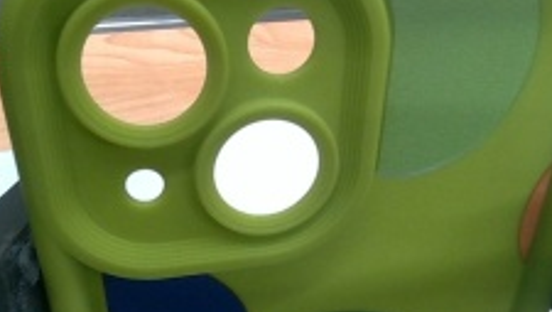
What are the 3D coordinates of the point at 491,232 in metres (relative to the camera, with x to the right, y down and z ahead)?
(0.028, 0.010, 0.070)

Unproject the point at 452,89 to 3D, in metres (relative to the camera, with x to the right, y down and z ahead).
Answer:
(0.020, -0.007, 0.060)

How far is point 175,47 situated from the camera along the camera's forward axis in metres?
0.384

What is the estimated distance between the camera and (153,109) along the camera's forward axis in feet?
1.142

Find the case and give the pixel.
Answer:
(425, 271)

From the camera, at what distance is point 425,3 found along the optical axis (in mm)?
56

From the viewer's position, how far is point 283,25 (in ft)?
1.440

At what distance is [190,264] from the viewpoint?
61 millimetres

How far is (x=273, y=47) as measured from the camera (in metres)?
0.419

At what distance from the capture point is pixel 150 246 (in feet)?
0.198

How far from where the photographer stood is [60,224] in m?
0.056
